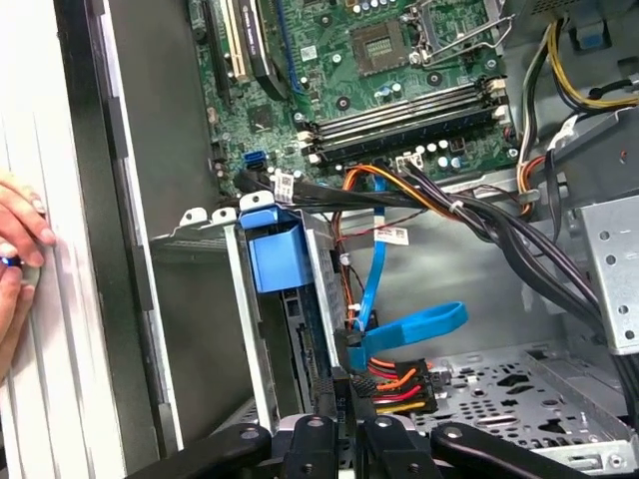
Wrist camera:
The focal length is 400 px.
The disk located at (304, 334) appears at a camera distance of 19 cm.
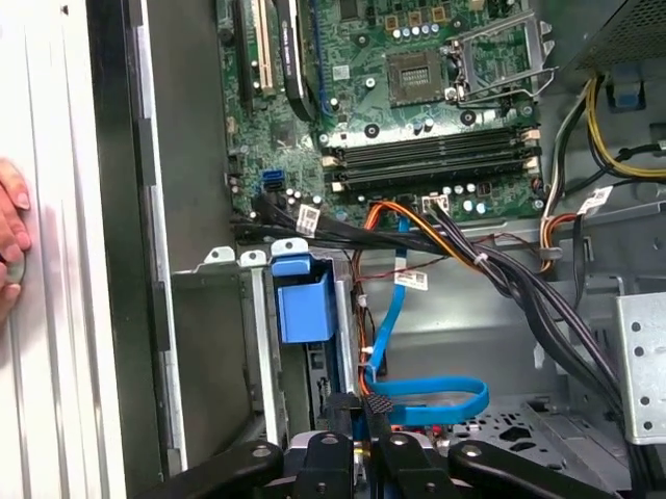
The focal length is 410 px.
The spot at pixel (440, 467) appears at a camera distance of 11 cm.
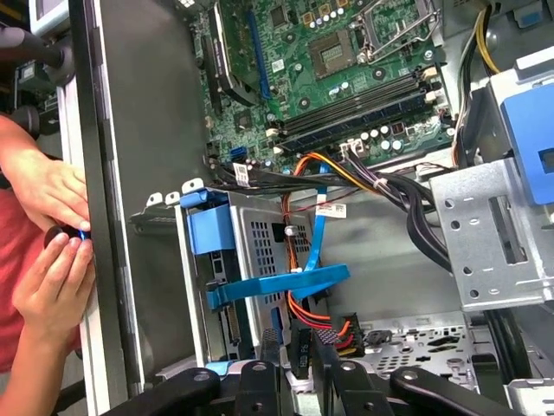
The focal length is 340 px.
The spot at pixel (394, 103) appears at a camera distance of 28 cm.
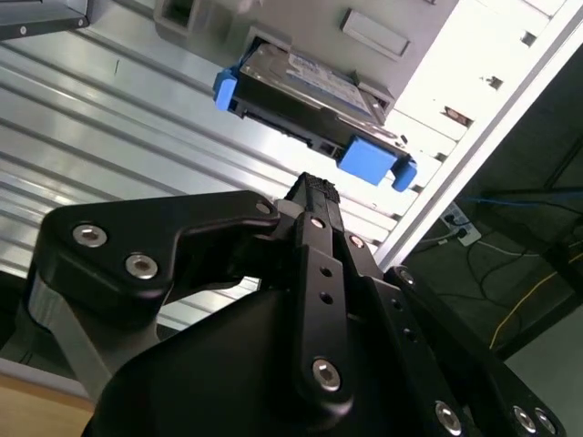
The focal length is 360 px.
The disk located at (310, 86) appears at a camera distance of 21 cm.
